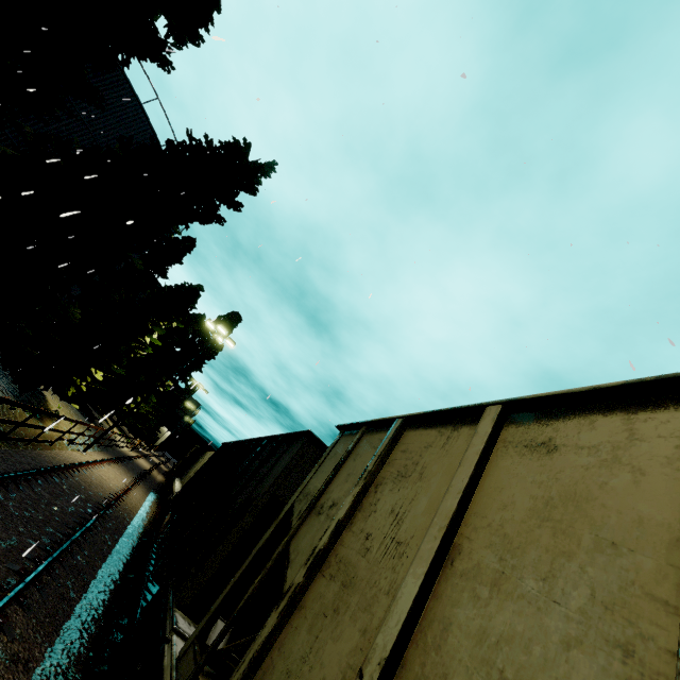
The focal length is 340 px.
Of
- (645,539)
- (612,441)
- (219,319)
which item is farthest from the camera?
(219,319)

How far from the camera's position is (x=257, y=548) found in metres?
3.79

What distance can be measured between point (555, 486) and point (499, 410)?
680 mm

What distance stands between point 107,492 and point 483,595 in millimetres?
17449

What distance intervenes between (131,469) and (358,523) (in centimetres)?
2918

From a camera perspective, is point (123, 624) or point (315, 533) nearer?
point (315, 533)

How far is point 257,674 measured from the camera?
2.27 m

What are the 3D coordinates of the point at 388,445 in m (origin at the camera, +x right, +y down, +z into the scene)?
(0.45, 0.99, 3.17)

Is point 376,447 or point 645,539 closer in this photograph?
point 645,539

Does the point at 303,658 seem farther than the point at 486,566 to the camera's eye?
Yes

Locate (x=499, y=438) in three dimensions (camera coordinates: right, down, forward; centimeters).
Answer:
(105, 64, 223)

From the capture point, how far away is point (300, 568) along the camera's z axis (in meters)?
2.69

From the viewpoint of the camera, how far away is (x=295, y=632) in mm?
2293

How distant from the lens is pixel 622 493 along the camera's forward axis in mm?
1425

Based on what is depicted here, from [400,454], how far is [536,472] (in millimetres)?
1357

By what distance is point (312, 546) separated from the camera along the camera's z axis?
9.73ft

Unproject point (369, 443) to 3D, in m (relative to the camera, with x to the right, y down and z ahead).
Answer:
(0.32, 1.13, 3.71)

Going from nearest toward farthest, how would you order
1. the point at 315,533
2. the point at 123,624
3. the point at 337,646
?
the point at 337,646
the point at 315,533
the point at 123,624

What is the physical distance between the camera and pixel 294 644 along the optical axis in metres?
2.21

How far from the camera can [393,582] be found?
6.51 ft

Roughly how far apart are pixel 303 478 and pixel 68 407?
23668 mm

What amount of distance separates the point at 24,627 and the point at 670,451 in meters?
7.55

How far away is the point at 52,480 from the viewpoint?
10.5 meters
